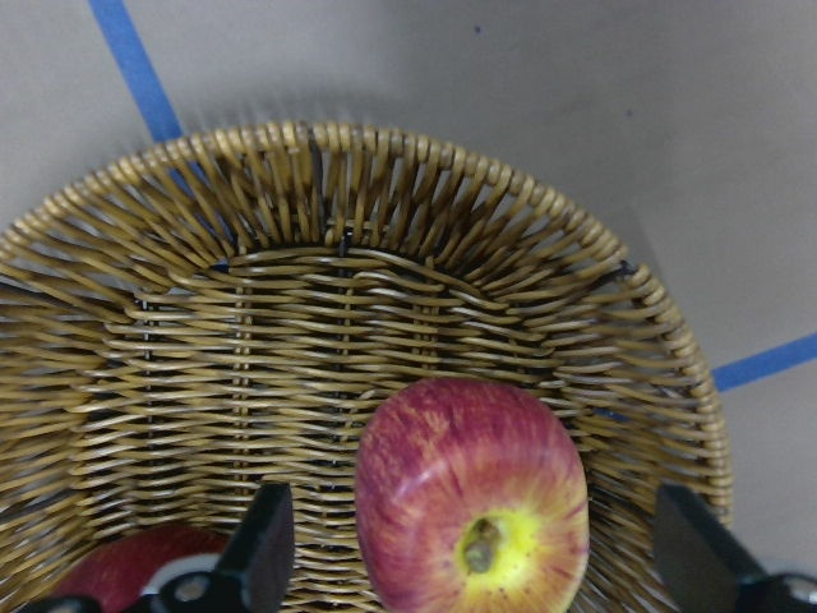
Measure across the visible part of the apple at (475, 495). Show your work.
Actual size ≈ 6.3 cm
Edge pixels: (355, 495), (586, 495)
Apparent size = 586 - 355 = 231 px
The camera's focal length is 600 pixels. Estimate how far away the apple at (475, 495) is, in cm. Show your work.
Depth = focal length * actual size / apparent size = 600 * 6.3 / 231 = 16.4 cm
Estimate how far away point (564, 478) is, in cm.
15.5
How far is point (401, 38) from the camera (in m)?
0.19
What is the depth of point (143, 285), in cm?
19.1
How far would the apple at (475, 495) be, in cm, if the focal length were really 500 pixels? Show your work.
Depth = focal length * actual size / apparent size = 500 * 6.3 / 231 = 13.6 cm
